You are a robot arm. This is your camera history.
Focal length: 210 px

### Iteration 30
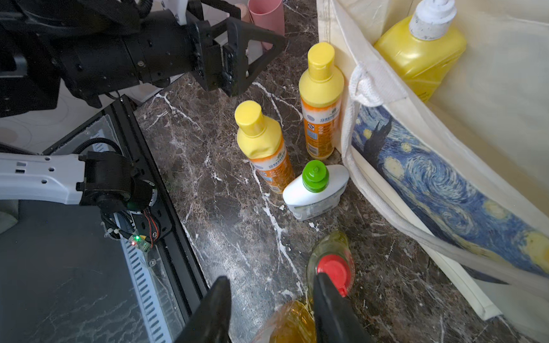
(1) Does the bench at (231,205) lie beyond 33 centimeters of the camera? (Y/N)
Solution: Y
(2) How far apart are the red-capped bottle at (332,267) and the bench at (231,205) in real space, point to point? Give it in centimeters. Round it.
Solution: 29
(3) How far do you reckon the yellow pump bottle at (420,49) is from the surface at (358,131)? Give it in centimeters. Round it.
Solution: 11

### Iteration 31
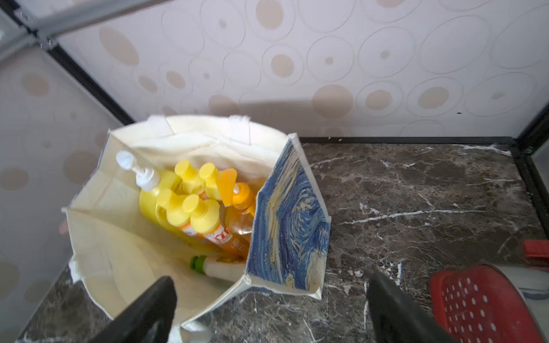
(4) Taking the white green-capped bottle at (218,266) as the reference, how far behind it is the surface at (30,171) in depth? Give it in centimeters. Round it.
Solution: 19
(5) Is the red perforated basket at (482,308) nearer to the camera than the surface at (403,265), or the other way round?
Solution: red perforated basket at (482,308)
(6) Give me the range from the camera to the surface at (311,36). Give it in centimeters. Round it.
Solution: 44
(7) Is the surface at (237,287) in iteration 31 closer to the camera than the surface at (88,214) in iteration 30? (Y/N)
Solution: Y
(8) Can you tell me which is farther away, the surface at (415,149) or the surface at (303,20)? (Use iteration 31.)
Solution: surface at (415,149)
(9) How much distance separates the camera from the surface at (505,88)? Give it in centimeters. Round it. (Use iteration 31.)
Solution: 43
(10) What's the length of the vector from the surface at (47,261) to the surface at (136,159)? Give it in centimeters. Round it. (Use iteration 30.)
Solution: 28
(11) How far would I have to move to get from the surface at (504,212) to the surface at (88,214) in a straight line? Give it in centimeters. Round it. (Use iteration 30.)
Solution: 70
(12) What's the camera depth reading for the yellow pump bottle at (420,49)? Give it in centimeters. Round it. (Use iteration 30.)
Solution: 22
